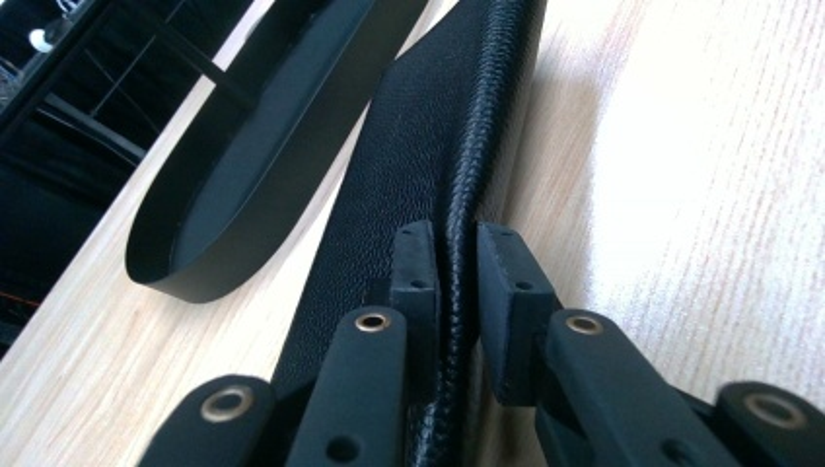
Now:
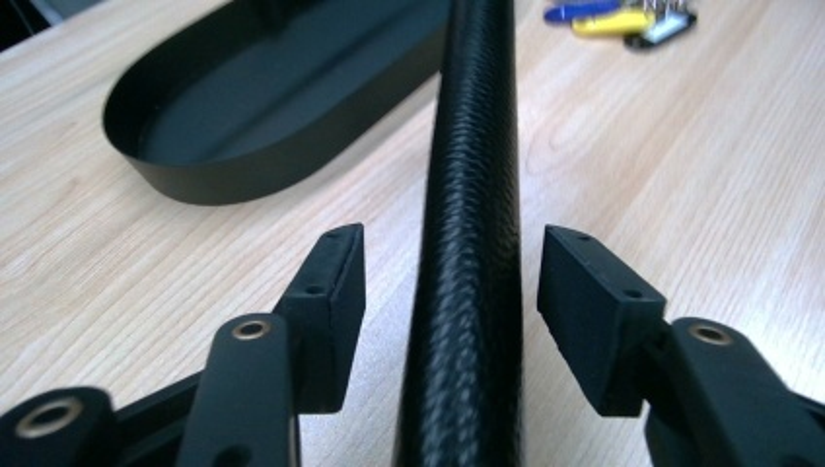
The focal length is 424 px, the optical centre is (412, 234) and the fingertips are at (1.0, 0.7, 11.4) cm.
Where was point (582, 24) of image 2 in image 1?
out of view
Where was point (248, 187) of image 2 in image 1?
[242, 265]
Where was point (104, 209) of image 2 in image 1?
[153, 329]
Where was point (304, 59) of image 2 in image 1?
[275, 126]
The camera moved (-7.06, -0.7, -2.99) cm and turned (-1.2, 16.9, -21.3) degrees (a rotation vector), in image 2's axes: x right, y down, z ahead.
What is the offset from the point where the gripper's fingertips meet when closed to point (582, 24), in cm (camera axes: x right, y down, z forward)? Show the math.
In image 1: out of view, so can't triangulate
Depth: about 26.7 cm
Right of the camera = (x - centre x) * depth / focal length = (582 - 412) * 26.7 / 424 = 10.7 cm
Down from the camera = (y - centre y) * depth / focal length = (24 - 234) * 26.7 / 424 = -13.2 cm
Offset = (right, down, depth) - fingertips = (10.7, -13.2, 26.7) - (1.0, 0.7, 11.4) = (9.7, -13.9, 15.3) cm
Between the fingers? no
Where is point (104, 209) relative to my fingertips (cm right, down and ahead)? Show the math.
In image 1: (153, 329)
Lens distortion: small
Without the rotation = (153, 329) rotated by (1.2, -16.9, 21.3) degrees = (-84, 189)
Shift in x = -84 - 104 = -188 px
Pixels from centre = -84 - 412 = -496 px
Depth = (focal length * move right - pixels from centre * move ahead) / shift = (424 * (-7.06) - (-496) * (-2.99)) / (-188) = (-2993.44 - 1483.04) / (-188) = -4476.48 / (-188) = 23.8 cm
Right of the camera: about -17.5 cm
Down from the camera: about -1.4 cm
Offset = (right, down, depth) - fingertips = (-17.5, -1.4, 23.8) - (1.0, 0.7, 11.4) = (-18.5, -2.1, 12.4) cm
Between the fingers? no
